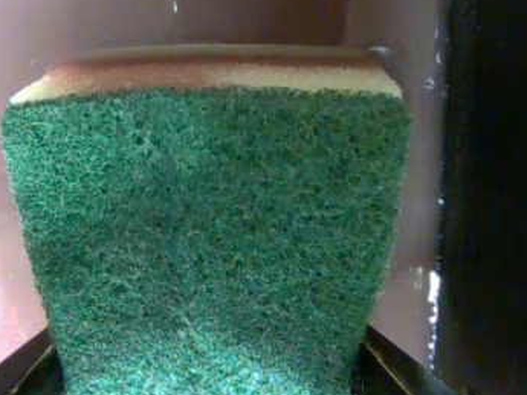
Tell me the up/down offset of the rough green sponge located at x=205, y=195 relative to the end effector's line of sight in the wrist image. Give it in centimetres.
up: 3.9 cm

